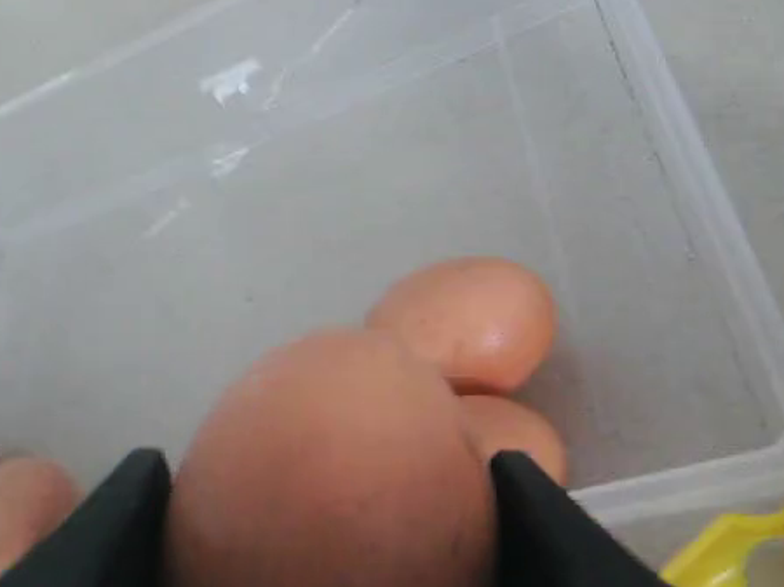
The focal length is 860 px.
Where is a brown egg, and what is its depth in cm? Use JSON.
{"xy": [330, 579], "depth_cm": 9.1}
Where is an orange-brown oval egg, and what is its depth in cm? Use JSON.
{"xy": [500, 424], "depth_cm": 21.6}
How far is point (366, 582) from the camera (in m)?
0.091
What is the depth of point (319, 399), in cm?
10.3
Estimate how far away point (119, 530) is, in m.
0.093
